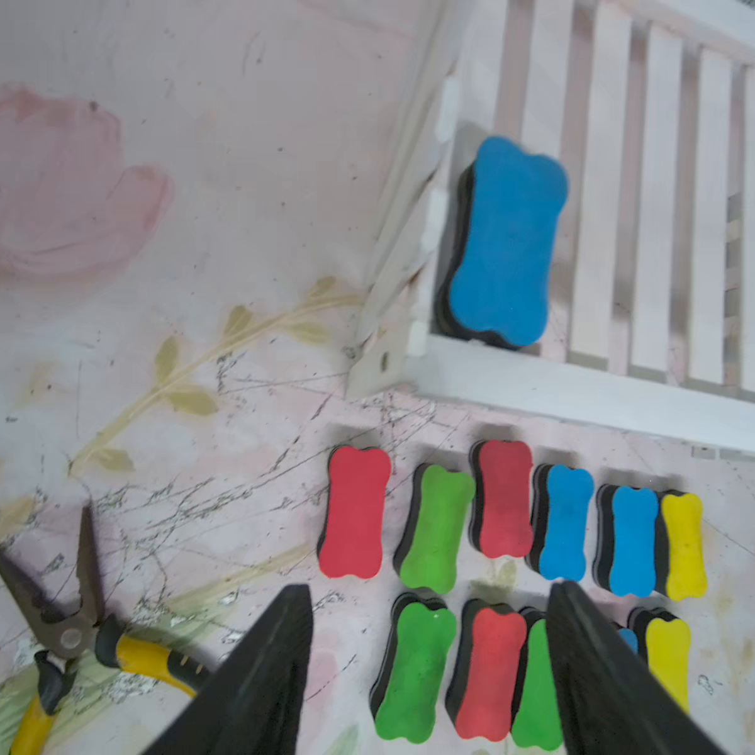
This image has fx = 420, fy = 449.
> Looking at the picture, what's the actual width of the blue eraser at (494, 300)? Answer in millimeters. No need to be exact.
35 mm.
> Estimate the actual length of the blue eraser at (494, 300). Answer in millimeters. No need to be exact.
69 mm.
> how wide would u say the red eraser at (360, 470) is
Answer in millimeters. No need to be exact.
33 mm.
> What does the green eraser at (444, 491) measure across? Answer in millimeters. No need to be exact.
36 mm.
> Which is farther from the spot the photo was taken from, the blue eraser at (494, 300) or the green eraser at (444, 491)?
The green eraser.
